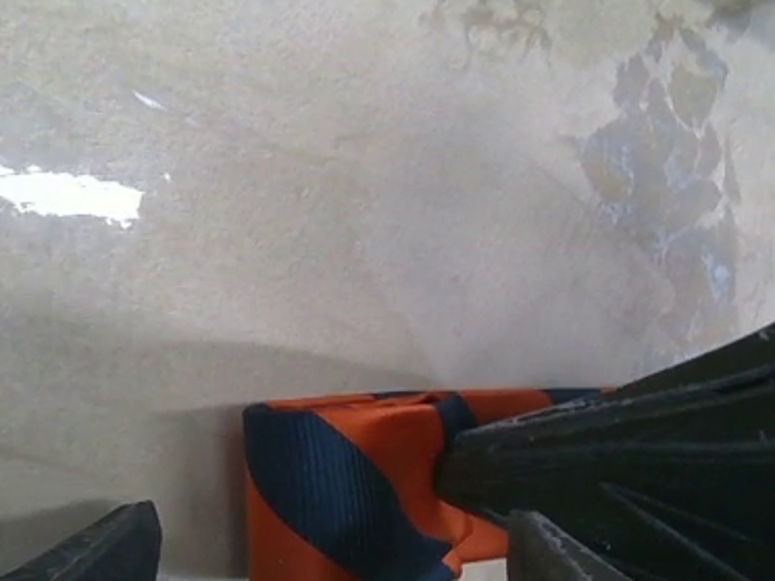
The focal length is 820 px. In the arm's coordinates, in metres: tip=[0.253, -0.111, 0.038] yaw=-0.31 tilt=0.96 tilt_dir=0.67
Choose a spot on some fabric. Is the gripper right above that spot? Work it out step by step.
Fabric: at (353, 534)
Spot straight below the gripper: (289, 510)
Error right in the image: about 0.012 m
Error up in the image: about -0.006 m
Image right, in the arm's axes = (cos(yaw), sin(yaw)) = (cos(-0.31), sin(-0.31)) = (0.952, -0.305)
Image up, in the arm's axes = (-sin(yaw), cos(yaw)) = (0.305, 0.952)
Move = error right * image right + error up * image up = 0.012 * (0.952, -0.305) + (-0.006) * (0.305, 0.952) = (0.010, -0.009) m
Goal = tip + move = (0.253, -0.111) + (0.010, -0.009) = (0.263, -0.120) m
Length of the move = sqrt(0.010^2 + (-0.009)^2) = 0.013 m
Lined up (within 0.02 m)? 0.013 < 0.02, so yes
